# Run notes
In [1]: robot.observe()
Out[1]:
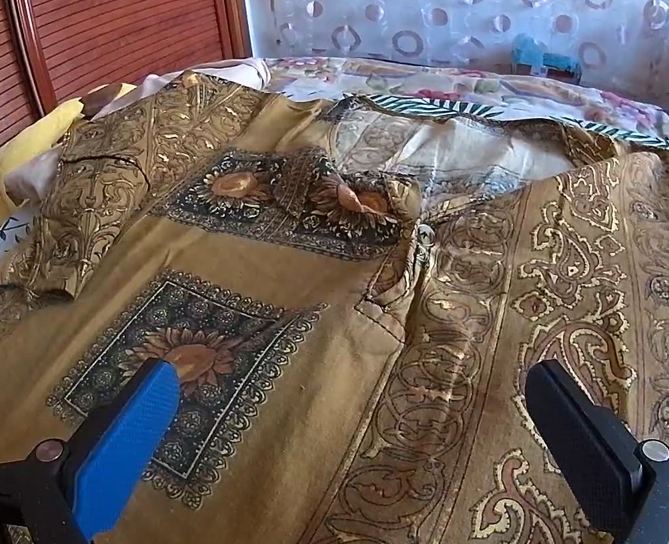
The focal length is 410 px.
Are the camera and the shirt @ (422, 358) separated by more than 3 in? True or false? True
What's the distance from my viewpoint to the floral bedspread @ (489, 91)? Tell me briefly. Estimated at 40.7 in.
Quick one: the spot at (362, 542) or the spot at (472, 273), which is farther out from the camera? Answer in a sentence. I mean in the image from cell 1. That would be the spot at (472, 273).
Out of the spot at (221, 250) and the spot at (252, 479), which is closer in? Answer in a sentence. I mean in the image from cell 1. It looks like the spot at (252, 479) is nearer.
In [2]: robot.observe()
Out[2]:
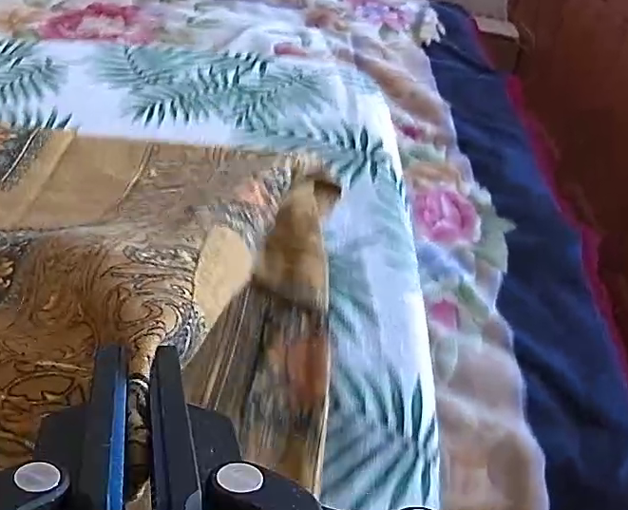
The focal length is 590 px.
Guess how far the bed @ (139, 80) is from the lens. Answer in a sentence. It's roughly 20.4 in from the lens.
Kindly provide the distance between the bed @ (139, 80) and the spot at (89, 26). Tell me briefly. ~28.5 in
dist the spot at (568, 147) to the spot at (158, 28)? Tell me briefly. 50.9 in or so.
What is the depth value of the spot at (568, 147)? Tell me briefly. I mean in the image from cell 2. Approximately 68.4 in.
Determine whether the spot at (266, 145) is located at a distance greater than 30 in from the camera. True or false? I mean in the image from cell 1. False
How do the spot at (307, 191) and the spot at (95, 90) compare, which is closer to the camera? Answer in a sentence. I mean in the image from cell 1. The spot at (307, 191) is the nearer one.
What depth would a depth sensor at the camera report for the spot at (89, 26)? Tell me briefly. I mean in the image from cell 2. Roughly 43.4 in from the viewpoint.
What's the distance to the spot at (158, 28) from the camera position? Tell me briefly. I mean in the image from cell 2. Roughly 44.4 in from the viewpoint.
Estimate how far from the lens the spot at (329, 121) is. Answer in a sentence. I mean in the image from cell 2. I'd say 20.3 in.
